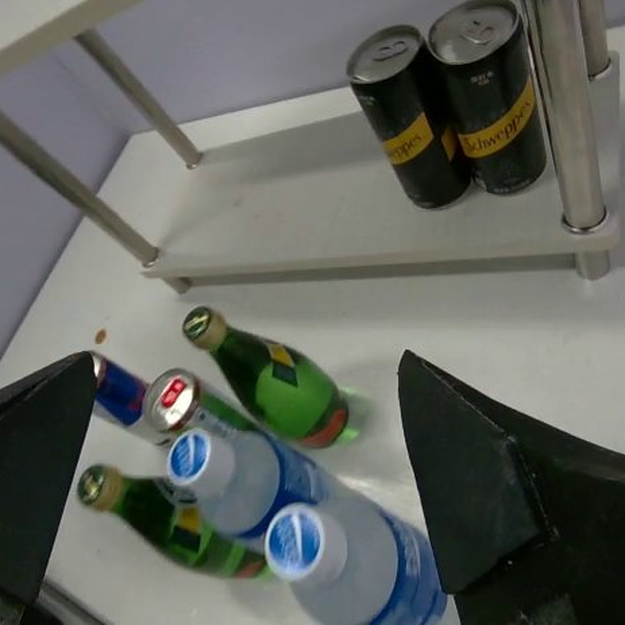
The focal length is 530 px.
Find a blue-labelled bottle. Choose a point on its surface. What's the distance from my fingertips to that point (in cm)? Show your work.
Where the fingertips would meet: pixel (244, 364), depth ≈ 14.9 cm
Blue-labelled bottle: pixel (242, 477), depth ≈ 27.9 cm
Forward = object depth − fingertip depth = 27.9 − 14.9 = 13.0 cm
Right of the fingertips ≈ -0.6 cm
Down from the fingertips ≈ 7.6 cm
Straight-line distance = √(forward² + right² + down²) = √(13.0² + (-0.6)² + 7.6²) = 15.1 cm
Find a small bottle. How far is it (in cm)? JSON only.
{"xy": [158, 509], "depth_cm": 35.4}
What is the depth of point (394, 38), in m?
0.364
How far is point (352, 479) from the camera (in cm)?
43.9
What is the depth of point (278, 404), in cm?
40.0
